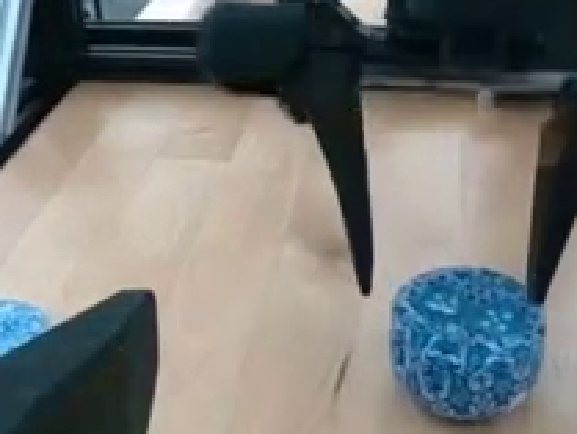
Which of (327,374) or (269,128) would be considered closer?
(327,374)

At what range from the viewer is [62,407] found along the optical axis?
0.08 metres

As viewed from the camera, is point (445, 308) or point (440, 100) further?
point (440, 100)

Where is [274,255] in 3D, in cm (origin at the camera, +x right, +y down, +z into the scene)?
(-0.6, 1.9, 46.4)

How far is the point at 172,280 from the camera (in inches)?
17.75

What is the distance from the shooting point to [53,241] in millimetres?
486

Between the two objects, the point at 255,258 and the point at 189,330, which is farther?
the point at 255,258

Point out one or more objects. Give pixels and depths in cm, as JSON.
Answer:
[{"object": "small blue patterned bowl", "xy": [465, 344], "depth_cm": 34.1}]

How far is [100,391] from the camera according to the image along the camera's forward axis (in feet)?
0.29

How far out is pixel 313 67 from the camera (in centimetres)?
31.1

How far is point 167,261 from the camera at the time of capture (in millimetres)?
465

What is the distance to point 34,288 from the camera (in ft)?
1.48

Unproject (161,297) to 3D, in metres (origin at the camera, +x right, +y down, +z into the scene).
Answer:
(-0.061, 0.038, 0.441)

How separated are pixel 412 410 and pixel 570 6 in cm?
17.1

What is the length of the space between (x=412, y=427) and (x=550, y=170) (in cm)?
11.7

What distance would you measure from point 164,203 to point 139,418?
16.33 inches

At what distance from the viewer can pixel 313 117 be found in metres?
0.32

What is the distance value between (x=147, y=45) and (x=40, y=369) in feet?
1.99
